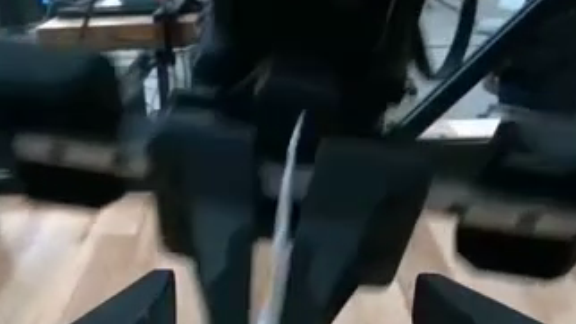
**Question:** distance camera the point at [408, 289]
**Answer:** 440 mm.

**Question:** The point at [120, 305] is how far from the camera?
**Answer:** 86 mm.

**Question:** The point at [358, 196] is how far from the camera?
**Answer:** 145 mm.

**Question:** depth check: the point at [52, 158] vs the point at [231, 170], which is farther
**Answer:** The point at [52, 158].

**Question:** Distance to the point at [179, 294] exceeds distance to the point at [530, 199] by how much?
**Answer:** 268 mm.

**Question:** Estimate the distance that separates the point at [52, 158] and the point at [231, 170].
**Answer:** 66 mm.

**Question:** what is distance between the point at [179, 294] and the point at [408, 289]
**Answer:** 174 mm.

**Question:** The point at [358, 196] is how far from the point at [530, 199]?
**Answer:** 55 mm.

